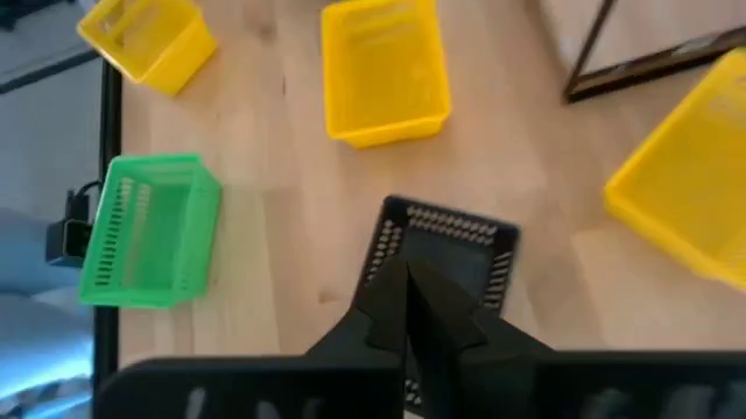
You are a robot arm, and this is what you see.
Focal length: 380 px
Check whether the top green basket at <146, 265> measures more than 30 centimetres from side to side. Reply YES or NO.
NO

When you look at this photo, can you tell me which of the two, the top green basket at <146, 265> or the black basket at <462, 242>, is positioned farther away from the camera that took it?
the top green basket

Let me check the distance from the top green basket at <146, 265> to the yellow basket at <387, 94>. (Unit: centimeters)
~33.3 centimetres

